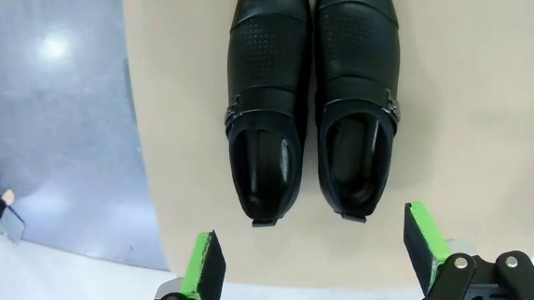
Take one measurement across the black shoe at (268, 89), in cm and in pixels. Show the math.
Physical span ~ 7.7 cm
Edges: (228, 88), (307, 90)
Span in the image = sqrt((307 - 228)**2 + (90 - 88)**2) = 79 px
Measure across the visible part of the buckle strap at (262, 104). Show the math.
Physical span ~ 6.6 cm
Edges: (226, 110), (295, 99)
Span in the image = sqrt((295 - 226)**2 + (110 - 99)**2) = 70 px
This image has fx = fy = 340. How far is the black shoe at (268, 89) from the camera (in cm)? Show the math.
Distance = focal length * physical span / span in the image = 340 * 7.7 / 79 = 33.1 cm
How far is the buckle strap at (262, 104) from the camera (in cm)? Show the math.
Distance = focal length * physical span / span in the image = 340 * 6.6 / 70 = 32.1 cm
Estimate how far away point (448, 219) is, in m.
0.399
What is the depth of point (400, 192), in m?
0.398
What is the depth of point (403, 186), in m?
0.395
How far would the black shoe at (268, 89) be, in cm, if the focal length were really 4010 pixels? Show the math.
Distance = focal length * physical span / span in the image = 4010 * 7.7 / 79 = 390.8 cm
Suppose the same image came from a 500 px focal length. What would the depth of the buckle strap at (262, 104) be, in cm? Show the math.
Distance = focal length * physical span / span in the image = 500 * 6.6 / 70 = 47.1 cm
